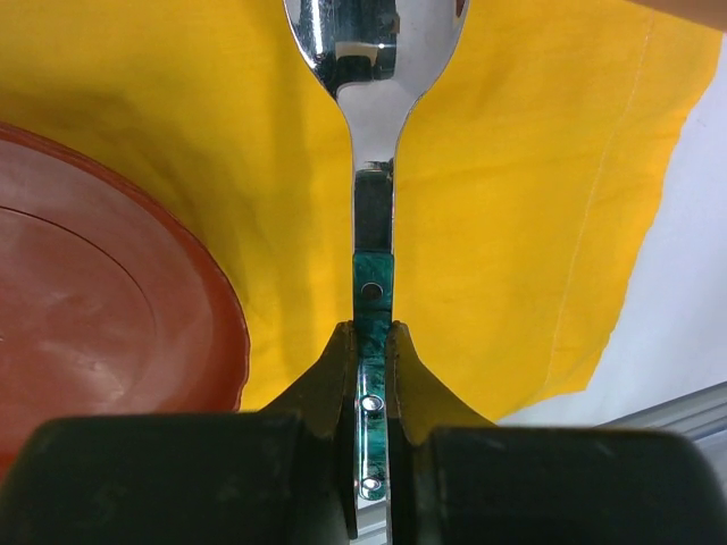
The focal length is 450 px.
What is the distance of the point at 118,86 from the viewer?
0.124m

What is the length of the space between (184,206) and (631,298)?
26.0 centimetres

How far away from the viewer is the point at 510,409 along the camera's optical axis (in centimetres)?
30.4

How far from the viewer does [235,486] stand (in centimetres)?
3.0

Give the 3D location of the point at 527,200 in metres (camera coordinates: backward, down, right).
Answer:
(-0.198, -0.033, 0.071)

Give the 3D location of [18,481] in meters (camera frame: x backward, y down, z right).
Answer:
(-0.031, 0.015, -0.025)

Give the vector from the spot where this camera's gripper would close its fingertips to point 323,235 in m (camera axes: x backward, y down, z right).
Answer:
(-0.025, -0.034, -0.019)

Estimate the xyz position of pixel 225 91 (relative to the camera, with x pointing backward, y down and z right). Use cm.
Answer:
(-13.3, -5.5, -4.3)

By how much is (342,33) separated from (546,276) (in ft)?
0.575

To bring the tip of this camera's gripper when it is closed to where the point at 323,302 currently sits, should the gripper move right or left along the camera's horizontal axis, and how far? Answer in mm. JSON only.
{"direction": "left", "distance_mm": 21}

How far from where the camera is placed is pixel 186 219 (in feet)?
0.502

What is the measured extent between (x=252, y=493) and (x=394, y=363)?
0.073m

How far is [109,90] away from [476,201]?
13.7 centimetres

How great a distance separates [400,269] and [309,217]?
0.051 meters

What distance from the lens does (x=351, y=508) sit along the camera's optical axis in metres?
0.069

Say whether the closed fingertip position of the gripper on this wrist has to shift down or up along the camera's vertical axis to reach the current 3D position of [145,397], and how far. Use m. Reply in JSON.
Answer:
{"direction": "down", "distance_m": 0.035}

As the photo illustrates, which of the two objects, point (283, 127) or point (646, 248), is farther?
point (646, 248)

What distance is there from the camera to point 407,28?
100mm

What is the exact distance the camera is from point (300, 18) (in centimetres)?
9.9

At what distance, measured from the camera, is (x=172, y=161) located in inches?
5.52

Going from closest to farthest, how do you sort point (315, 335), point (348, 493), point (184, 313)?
1. point (348, 493)
2. point (184, 313)
3. point (315, 335)

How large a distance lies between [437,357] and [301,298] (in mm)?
93

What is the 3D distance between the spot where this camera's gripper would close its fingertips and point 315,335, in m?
0.062

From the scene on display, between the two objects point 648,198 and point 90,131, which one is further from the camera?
point 648,198

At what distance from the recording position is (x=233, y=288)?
0.160m

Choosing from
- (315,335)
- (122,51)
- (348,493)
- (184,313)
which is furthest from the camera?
(315,335)

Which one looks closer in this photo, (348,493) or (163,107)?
(348,493)
